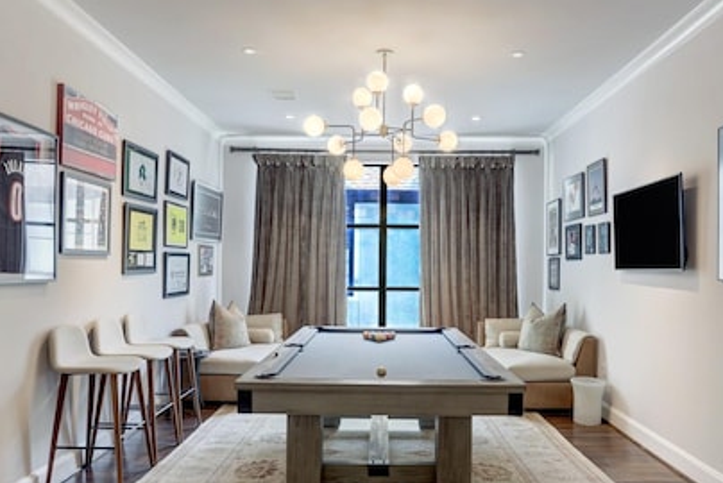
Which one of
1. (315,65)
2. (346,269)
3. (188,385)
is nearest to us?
(315,65)

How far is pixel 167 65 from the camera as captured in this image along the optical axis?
185 inches

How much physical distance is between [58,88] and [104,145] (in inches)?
23.7

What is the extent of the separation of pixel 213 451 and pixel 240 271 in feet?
10.7

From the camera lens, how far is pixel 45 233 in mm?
3373

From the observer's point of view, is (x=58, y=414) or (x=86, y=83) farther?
(x=86, y=83)

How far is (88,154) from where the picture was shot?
3920 mm

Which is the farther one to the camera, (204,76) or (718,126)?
(204,76)

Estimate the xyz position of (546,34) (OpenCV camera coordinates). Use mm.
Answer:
(1239, -1370, 3850)

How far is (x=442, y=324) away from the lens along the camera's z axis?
6691 mm

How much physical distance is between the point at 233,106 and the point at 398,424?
11.3 feet

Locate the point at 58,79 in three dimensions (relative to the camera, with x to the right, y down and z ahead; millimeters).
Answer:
(-1827, -972, 3619)

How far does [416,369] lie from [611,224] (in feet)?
9.18

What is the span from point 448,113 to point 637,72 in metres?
1.85

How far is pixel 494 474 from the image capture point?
3.54 m

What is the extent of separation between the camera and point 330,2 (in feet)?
11.3

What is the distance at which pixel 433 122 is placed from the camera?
357 centimetres

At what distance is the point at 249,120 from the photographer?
6.35 meters

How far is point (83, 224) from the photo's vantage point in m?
3.83

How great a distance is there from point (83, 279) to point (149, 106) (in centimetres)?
181

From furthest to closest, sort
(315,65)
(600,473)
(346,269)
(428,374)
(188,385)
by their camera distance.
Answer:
1. (346,269)
2. (188,385)
3. (315,65)
4. (600,473)
5. (428,374)

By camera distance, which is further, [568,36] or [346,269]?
[346,269]

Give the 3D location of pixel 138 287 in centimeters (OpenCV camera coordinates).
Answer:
(-181, 38, 477)
